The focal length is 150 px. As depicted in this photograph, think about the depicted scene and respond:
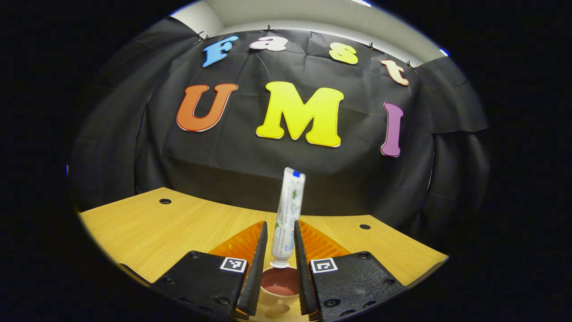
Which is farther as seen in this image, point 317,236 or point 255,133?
point 255,133

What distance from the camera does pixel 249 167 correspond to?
501 mm

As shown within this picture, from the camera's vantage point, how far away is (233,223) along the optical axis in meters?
0.380

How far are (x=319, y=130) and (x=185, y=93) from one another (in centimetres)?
66.0

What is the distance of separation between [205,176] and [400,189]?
2.818 ft

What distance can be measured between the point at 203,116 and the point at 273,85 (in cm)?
32.2

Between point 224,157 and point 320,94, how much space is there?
0.468m

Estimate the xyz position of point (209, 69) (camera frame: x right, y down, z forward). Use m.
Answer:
(-0.387, -0.544, 0.497)

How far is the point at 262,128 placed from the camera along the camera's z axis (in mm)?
500

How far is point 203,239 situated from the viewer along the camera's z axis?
0.843 feet

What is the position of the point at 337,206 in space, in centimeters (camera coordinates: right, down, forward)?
(21.6, 20.4, 53.7)

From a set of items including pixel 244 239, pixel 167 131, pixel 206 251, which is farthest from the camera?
pixel 167 131

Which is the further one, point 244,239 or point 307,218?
point 307,218

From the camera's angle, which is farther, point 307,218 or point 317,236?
point 307,218

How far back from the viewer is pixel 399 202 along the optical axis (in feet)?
1.673

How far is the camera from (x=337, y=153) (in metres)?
0.512

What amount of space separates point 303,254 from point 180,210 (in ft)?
1.527

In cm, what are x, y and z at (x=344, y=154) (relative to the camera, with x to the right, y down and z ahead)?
(22.6, -3.5, 51.2)

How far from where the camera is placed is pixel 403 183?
1.655 ft

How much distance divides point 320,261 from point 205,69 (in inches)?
34.04

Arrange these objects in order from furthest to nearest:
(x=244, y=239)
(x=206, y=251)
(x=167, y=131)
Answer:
(x=167, y=131), (x=206, y=251), (x=244, y=239)

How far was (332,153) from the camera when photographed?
20.13 inches

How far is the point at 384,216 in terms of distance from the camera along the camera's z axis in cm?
52.8
